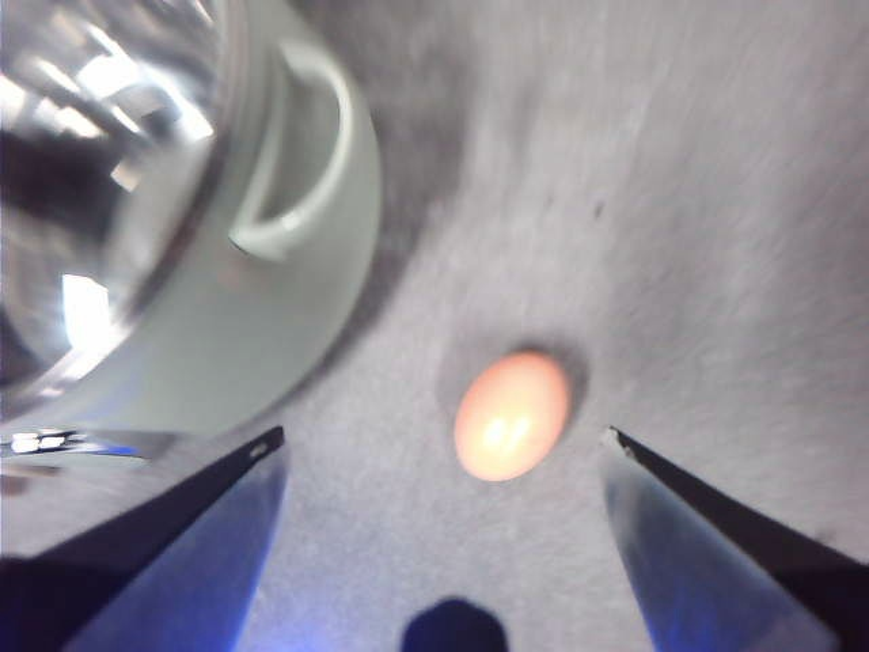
<question>If the lid were slid straight up to the top edge of the photo, would it still be in the left half?</question>
<answer>yes</answer>
<question>If this photo were printed mirror-reversed across a two-page spread, which page would the lid be on, right or left?</question>
<answer>right</answer>
